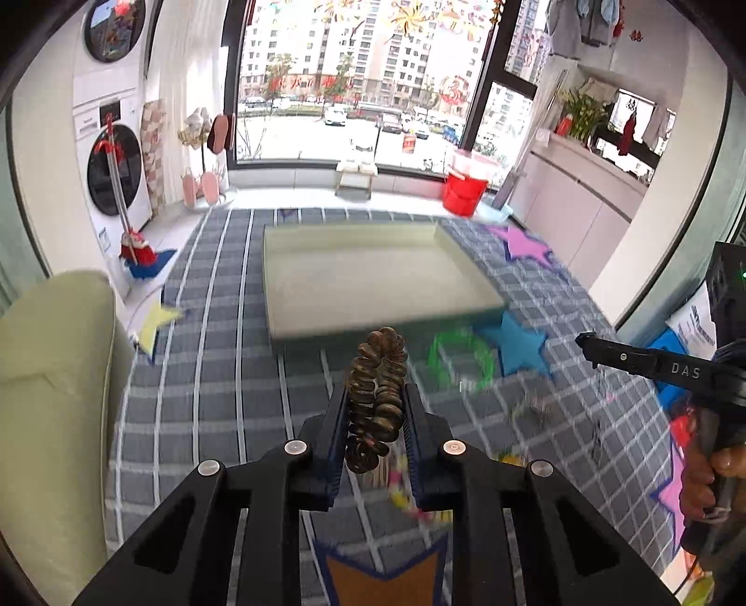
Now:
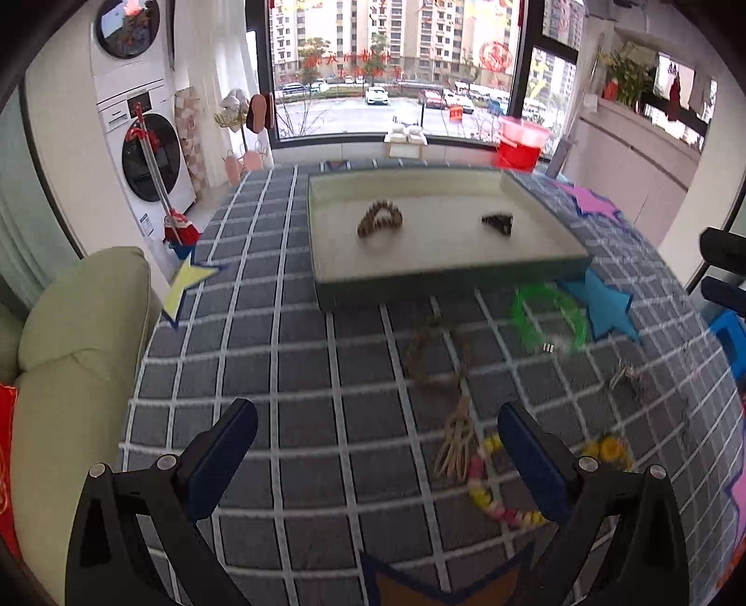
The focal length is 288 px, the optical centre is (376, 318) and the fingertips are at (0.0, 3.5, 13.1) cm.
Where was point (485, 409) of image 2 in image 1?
[402, 433]
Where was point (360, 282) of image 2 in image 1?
[306, 335]
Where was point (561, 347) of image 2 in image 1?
[468, 385]
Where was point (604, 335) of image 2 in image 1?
[513, 372]
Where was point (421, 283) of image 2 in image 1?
[355, 335]
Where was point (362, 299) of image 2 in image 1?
[306, 345]
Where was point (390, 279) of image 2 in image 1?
[329, 333]
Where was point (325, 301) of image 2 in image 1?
[278, 348]
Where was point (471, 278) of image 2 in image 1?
[397, 328]
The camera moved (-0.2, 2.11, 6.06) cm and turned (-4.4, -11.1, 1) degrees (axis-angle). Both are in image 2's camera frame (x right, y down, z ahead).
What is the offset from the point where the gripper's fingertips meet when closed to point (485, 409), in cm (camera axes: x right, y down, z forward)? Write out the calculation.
In image 1: (402, 433)
Lens distortion: too large to triangulate
Depth ≈ 17.6 cm
Right of the camera ≈ 7.3 cm
Down from the camera ≈ 6.1 cm
From the fingertips = (right, down, depth) - fingertips = (7.3, 6.1, 17.6) - (0.0, 3.5, 13.1) = (7.3, 2.6, 4.5) cm
Between the fingers? no
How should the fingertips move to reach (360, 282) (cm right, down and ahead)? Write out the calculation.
In image 1: (306, 335)
Lens distortion: small
With the camera's turn undone = (306, 335) rotated by (4.4, 11.1, -1) degrees = (363, 313)
Shift in y = 313 - 282 = 31 px
Pixels from centre = 313 - 318 = -5 px
Depth = (focal length * move down - pixels from centre * move ahead) / shift = (288 * 2.11 - (-5) * 6.06) / 31 = (607.68 - (-30.3)) / 31 = 637.98 / 31 = 20.6 cm
Right of the camera = (x - centre x) * depth / focal length = (360 - 376) * 20.6 / 288 = -1.1 cm
Down from the camera = (y - centre y) * depth / focal length = (282 - 318) * 20.6 / 288 = -2.6 cm
From the fingertips = (right, down, depth) - fingertips = (-1.1, -2.6, 20.6) - (0.0, 3.5, 13.1) = (-1.1, -6.1, 7.5) cm
Between the fingers? no
